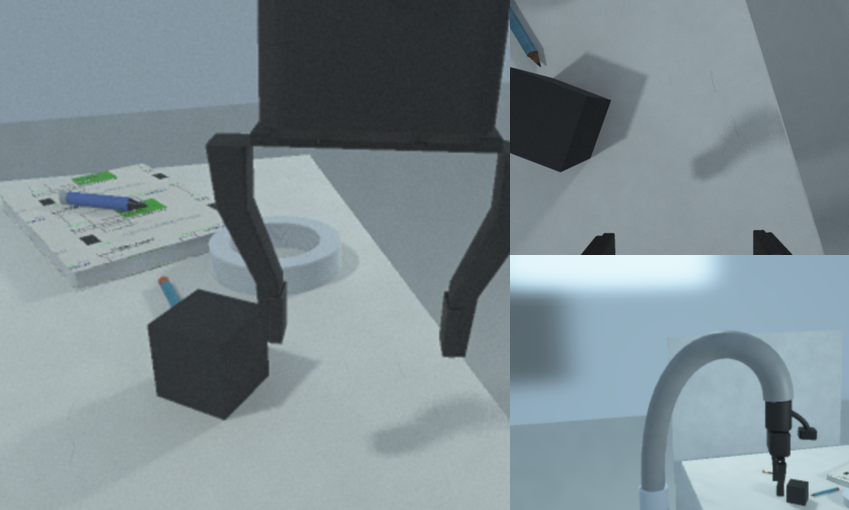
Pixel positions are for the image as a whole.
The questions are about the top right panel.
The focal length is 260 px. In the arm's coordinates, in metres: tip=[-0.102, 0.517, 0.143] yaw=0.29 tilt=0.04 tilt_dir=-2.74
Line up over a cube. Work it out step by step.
Cube: at (553, 120)
Where the gripper would land: (685, 198)
Gap right in the picture ~ -0.079 m
Gap up in the picture ~ 0.064 m
Picture right, in the arm's axes = (cos(yaw), sin(yaw)) = (cos(0.29), sin(0.29)) = (0.958, 0.286)
Picture up, in the arm's axes = (-sin(yaw), cos(yaw)) = (-0.286, 0.958)
Move = gap right * picture right + gap up * picture up = -0.079 * (0.958, 0.286) + 0.064 * (-0.286, 0.958) = (-0.094, 0.039) m
Target = tip + move = (-0.102, 0.517) + (-0.094, 0.039) = (-0.196, 0.556) m
Length of the move = sqrt((-0.094)**2 + 0.039**2) = 0.102 m
Lined up before moving (within 0.02 m)? 0.102 >= 0.02, so no
